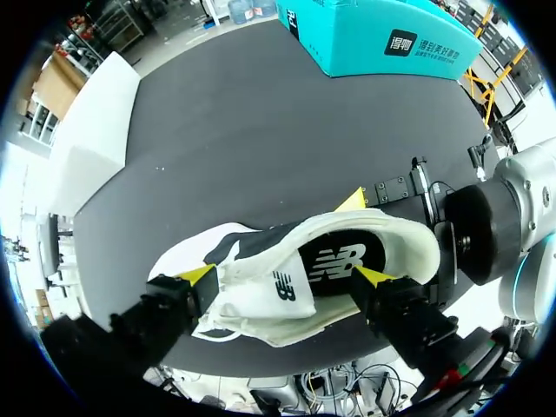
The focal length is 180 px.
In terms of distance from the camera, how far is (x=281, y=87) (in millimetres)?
237

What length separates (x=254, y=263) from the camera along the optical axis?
117 millimetres

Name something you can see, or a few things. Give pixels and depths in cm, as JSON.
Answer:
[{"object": "dark insole", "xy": [343, 261], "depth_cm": 15.4}, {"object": "tongue", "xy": [270, 291], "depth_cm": 11.4}]

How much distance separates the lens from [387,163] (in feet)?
0.67

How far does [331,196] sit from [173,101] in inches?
12.95

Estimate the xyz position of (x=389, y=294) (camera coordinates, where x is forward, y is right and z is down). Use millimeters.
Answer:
(63, 47, 39)

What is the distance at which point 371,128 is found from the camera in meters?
0.21

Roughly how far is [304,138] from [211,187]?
0.13 m

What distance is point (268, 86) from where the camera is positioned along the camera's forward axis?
0.788 feet

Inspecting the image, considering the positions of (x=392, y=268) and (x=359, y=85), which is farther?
(x=359, y=85)

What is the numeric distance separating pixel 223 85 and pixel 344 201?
10.46 inches

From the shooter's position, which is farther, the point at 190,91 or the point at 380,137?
the point at 190,91

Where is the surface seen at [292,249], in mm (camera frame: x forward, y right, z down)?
(117, 7, 29)

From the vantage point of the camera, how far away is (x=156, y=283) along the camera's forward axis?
61 mm

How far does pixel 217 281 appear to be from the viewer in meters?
0.10

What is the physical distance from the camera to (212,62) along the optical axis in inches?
10.59

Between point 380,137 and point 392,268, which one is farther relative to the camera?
point 380,137

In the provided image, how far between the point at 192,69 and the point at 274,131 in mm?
269
